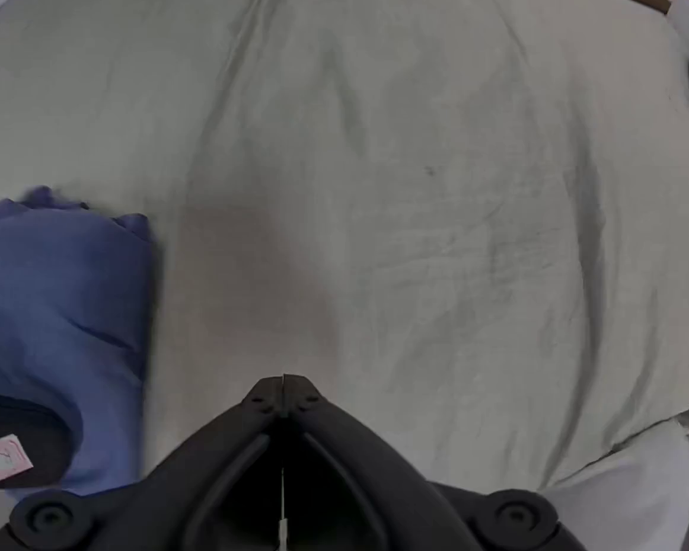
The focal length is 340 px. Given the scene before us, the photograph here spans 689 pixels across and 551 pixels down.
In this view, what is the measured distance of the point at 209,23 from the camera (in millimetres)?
220

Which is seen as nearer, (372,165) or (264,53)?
(372,165)

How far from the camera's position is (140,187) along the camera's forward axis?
180 millimetres

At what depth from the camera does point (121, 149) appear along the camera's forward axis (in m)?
0.189

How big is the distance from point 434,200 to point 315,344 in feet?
0.313

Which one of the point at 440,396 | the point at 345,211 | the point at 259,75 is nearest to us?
the point at 440,396

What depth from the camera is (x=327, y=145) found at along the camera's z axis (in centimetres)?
18.2

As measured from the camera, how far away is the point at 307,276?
16.4cm

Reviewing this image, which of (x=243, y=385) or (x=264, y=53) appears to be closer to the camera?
(x=243, y=385)

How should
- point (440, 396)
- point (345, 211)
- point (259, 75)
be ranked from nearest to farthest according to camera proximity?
point (440, 396), point (345, 211), point (259, 75)

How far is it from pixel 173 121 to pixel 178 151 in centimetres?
2.9

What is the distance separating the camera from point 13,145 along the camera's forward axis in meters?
0.202

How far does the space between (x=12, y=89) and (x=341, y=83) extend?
42.6 cm

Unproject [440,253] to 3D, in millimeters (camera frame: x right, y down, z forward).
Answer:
(48, -10, 165)

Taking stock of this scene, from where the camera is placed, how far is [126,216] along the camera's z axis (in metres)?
0.172

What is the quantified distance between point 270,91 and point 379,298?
14.9cm

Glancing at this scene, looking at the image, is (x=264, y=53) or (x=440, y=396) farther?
(x=264, y=53)

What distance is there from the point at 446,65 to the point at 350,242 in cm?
14.7

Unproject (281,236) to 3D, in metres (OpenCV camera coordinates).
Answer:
(-0.032, -0.020, 0.170)

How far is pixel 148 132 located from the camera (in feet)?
0.627

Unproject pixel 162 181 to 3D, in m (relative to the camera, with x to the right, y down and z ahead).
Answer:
(-0.112, -0.058, 0.181)

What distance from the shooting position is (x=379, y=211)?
0.172m

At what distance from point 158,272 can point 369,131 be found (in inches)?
5.75
